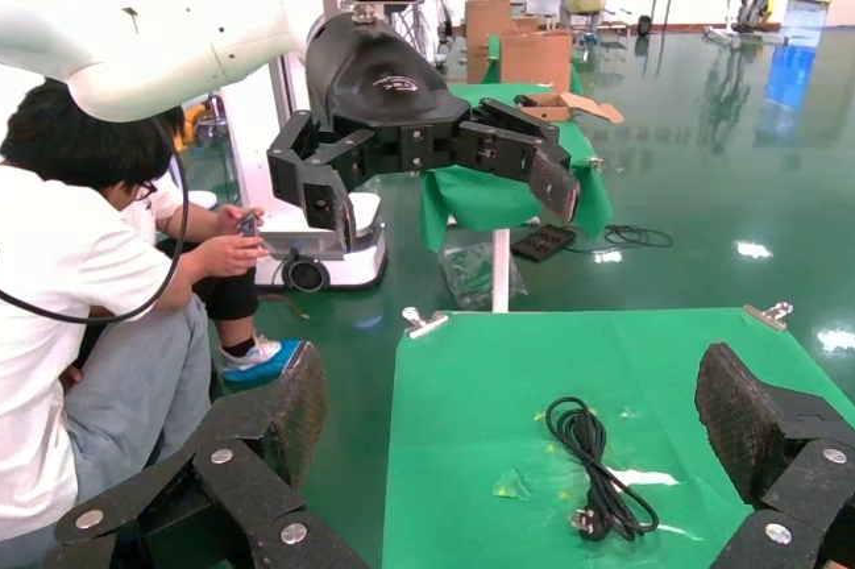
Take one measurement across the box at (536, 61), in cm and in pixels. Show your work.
True size ≈ 31.2 cm
Endpoints: (502, 61), (571, 61)
Apparent size = 571 - 502 = 69 px
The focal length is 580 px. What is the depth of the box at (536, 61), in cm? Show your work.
Depth = focal length × true size / apparent size = 580 × 31.2 / 69 = 262.3 cm
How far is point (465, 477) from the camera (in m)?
0.63
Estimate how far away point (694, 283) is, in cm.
222.9
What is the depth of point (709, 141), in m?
3.52
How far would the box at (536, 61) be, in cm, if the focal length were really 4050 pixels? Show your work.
Depth = focal length × true size / apparent size = 4050 × 31.2 / 69 = 1831.3 cm
